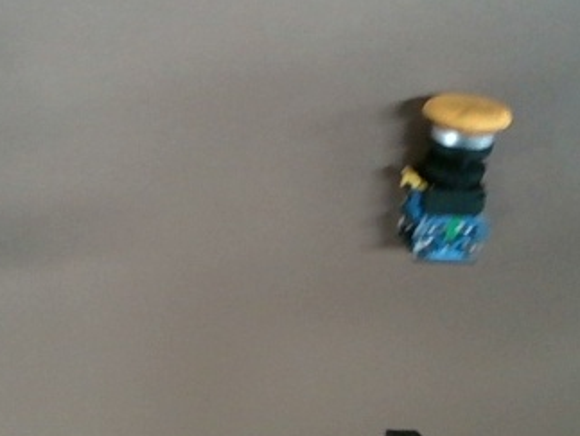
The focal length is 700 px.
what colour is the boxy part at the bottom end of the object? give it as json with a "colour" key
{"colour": "blue"}
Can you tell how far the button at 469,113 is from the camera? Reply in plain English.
The button at 469,113 sits 12.6 in from the camera.
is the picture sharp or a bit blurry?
a bit blurry
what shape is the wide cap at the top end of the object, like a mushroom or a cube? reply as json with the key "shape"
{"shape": "mushroom"}
